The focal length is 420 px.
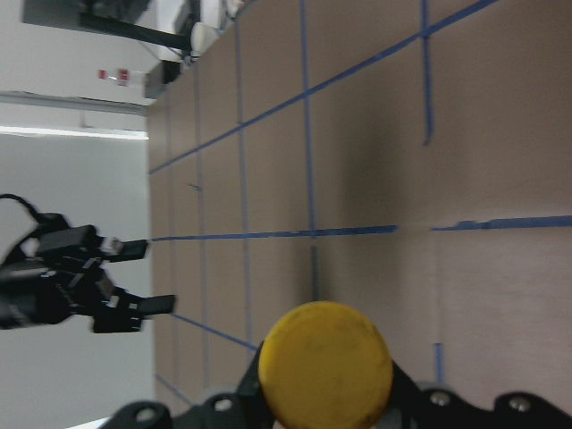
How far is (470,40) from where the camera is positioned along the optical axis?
46.1 centimetres

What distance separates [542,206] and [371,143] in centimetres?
24.6

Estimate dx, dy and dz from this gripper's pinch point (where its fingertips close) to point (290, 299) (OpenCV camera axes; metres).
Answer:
(-0.007, 0.099, 0.614)

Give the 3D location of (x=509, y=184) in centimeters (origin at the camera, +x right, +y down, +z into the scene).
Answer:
(23.2, -3.3, 43.2)

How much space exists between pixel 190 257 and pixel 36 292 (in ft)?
2.505

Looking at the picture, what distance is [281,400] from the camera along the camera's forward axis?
121 mm

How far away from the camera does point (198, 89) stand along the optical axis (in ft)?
3.555

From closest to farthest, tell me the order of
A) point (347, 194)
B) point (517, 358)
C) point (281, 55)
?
point (517, 358) < point (347, 194) < point (281, 55)

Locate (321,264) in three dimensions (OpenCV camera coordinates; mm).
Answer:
(57, 82, 694)

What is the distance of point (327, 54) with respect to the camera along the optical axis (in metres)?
0.661

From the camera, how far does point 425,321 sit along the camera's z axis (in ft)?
1.717

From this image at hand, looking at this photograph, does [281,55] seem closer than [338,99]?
No

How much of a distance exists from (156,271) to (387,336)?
1045 millimetres

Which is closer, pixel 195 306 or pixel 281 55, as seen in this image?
pixel 281 55

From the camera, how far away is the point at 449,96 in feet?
1.595

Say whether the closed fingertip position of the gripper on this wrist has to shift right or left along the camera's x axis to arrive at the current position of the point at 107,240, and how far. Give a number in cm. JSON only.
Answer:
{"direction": "left", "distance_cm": 21.0}

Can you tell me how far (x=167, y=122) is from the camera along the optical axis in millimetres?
1298

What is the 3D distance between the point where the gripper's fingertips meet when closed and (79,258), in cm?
35.5

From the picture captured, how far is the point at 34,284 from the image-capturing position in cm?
41.5

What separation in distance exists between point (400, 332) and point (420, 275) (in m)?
0.087

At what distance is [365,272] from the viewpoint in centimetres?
60.8

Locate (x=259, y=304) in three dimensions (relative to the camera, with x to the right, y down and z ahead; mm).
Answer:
(-57, 184, 866)

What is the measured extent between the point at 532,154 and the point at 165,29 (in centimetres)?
135.1

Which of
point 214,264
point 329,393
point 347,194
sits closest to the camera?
point 329,393

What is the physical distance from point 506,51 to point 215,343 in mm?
889

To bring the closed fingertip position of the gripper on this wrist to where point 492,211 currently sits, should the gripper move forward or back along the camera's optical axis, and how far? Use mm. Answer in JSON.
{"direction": "forward", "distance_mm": 288}

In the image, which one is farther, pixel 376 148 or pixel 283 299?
pixel 283 299
